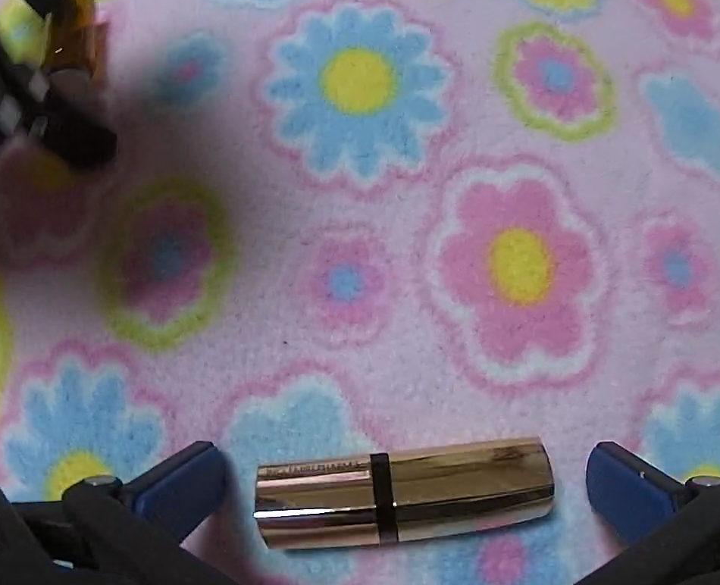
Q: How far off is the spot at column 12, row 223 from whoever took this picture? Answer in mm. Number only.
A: 169
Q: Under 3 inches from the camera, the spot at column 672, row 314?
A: No
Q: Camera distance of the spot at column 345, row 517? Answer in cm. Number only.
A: 12.6
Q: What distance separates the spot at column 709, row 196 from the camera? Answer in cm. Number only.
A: 18.1
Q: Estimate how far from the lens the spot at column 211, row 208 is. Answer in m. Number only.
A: 0.171
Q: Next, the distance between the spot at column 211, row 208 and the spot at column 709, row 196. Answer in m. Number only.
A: 0.177
